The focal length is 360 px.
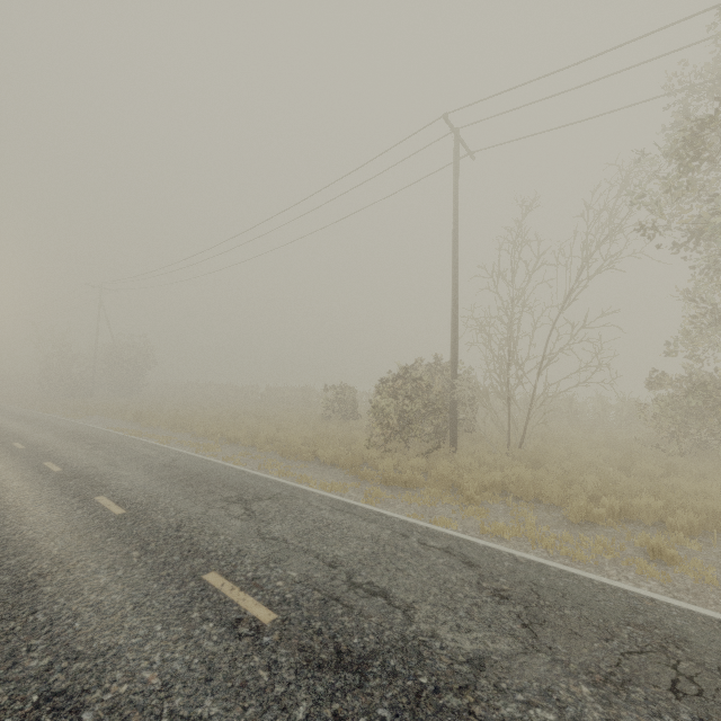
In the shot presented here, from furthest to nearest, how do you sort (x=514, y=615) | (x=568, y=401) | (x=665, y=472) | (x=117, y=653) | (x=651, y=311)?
(x=651, y=311)
(x=568, y=401)
(x=665, y=472)
(x=514, y=615)
(x=117, y=653)

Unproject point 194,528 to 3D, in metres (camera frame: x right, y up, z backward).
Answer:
(-3.07, -3.11, -6.66)

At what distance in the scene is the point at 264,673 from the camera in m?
3.51

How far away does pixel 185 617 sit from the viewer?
14.1 ft

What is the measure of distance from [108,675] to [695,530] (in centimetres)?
940

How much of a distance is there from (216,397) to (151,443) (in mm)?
20913

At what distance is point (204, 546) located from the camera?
5980 mm

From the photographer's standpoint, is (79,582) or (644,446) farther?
(644,446)

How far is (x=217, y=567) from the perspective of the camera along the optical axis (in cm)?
537

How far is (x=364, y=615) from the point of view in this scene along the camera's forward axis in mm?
4305

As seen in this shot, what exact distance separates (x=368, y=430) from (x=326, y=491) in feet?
24.7

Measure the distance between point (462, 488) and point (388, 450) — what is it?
4.08 metres

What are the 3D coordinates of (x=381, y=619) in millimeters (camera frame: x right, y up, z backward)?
(246, -3048, -4250)

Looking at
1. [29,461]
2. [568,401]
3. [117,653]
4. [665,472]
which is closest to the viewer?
[117,653]

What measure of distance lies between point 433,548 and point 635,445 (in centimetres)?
1037

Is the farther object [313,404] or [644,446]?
[313,404]

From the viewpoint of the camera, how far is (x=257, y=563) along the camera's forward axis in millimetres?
5457

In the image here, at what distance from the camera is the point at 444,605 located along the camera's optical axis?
14.8 feet

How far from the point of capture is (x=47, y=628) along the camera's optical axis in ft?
13.7

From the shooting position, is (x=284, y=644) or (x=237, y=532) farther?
(x=237, y=532)

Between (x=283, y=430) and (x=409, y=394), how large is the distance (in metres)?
6.37

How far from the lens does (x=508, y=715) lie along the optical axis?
306cm

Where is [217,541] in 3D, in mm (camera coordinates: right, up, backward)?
(-2441, -3098, -6176)
